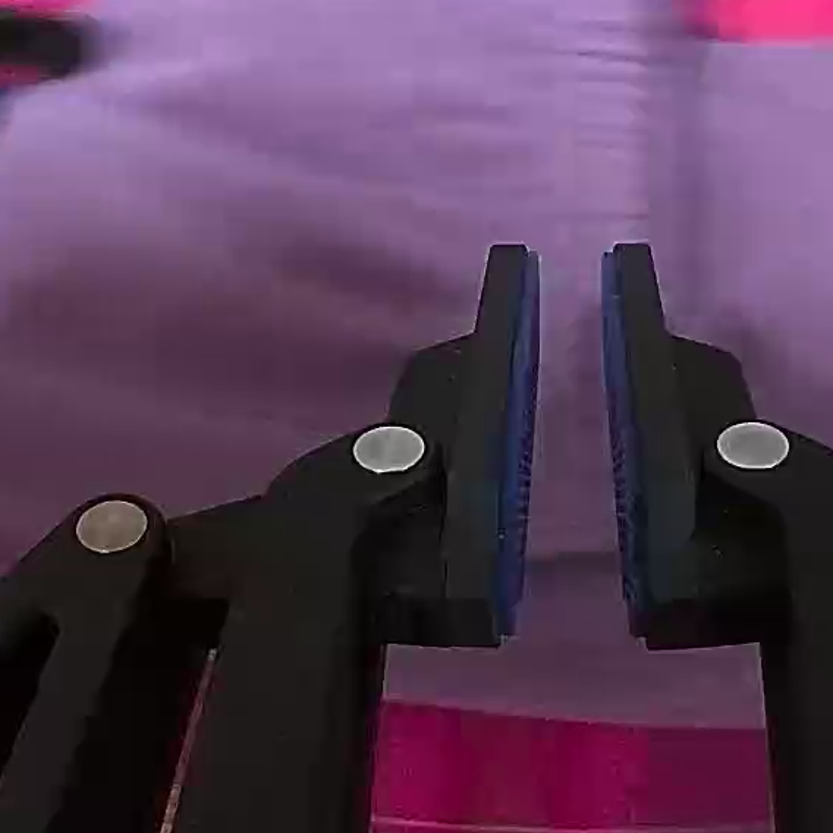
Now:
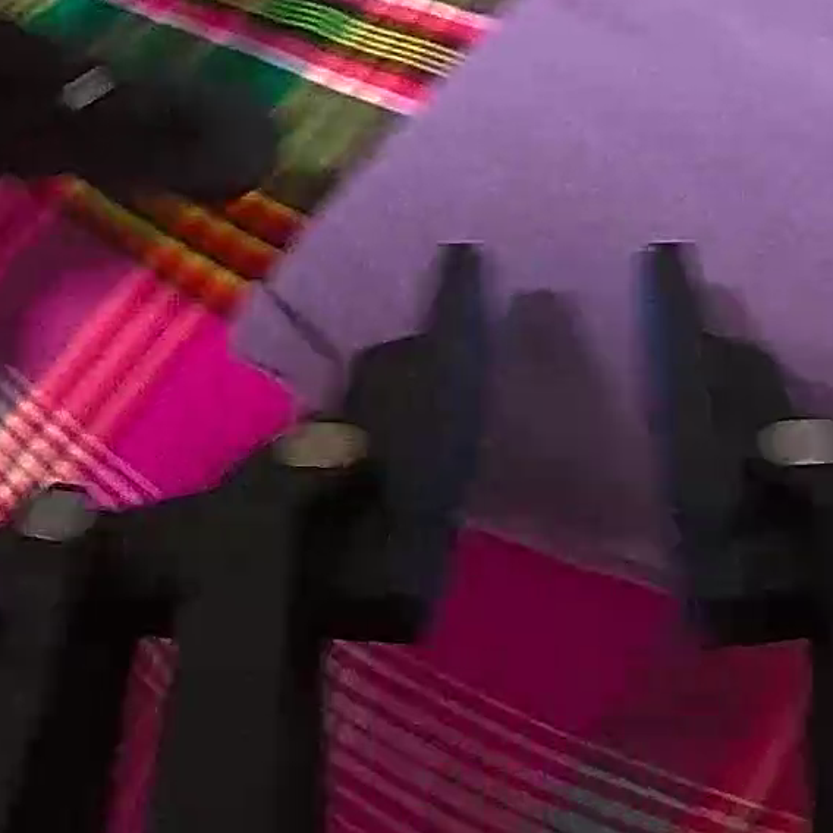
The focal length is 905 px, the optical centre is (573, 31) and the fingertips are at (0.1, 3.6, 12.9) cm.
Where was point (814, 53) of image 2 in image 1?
[99, 211]
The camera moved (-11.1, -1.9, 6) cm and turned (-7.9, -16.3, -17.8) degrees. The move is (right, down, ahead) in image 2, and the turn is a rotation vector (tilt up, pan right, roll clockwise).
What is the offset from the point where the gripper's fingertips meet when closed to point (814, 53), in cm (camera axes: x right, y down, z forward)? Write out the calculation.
Match in image 1: (99, 211)
Lens distortion: too large to triangulate
Estimated depth ≈ 17.3 cm
Right of the camera = (x - centre x) * depth / focal length = (814 - 573) * 17.3 / 905 = 4.6 cm
Down from the camera = (y - centre y) * depth / focal length = (53 - 31) * 17.3 / 905 = 0.4 cm
Offset = (right, down, depth) - fingertips = (4.6, 0.4, 17.3) - (0.1, 3.6, 12.9) = (4.5, -3.2, 4.4) cm
Would the fingertips close on that exact spot? no
